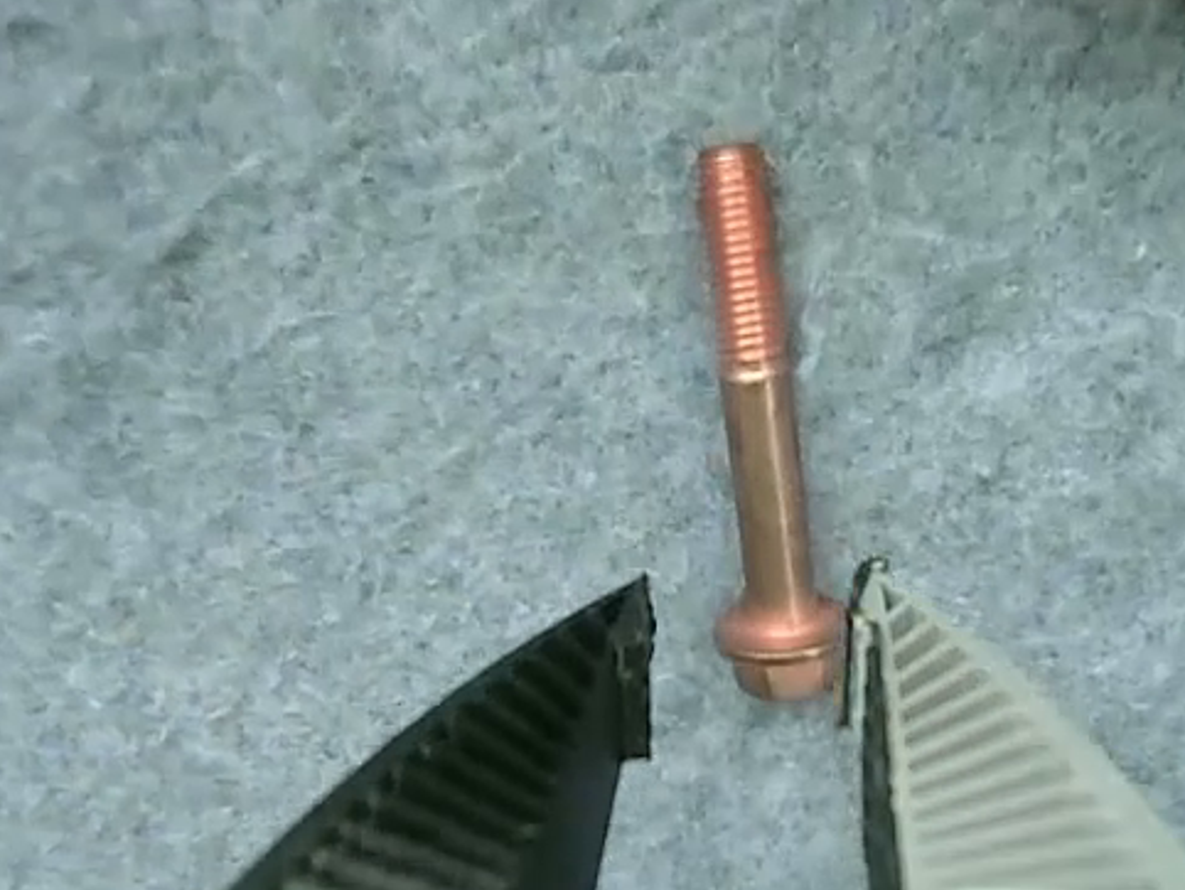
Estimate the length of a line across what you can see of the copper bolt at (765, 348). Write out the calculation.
Real size: about 7.4 cm
Opposite edges: (757, 145), (781, 700)
Size in pixels = sqrt((781 - 757)^2 + (700 - 145)^2) = 556 px
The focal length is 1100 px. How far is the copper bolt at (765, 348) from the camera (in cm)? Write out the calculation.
Distance = focal length * real size / size in pixels = 1100 * 7.4 / 556 = 14.6 cm
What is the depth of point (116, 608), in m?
0.173
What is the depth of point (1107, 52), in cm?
14.0
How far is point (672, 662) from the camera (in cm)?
16.9
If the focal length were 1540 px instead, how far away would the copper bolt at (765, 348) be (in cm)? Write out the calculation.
Distance = focal length * real size / size in pixels = 1540 * 7.4 / 556 = 20.5 cm
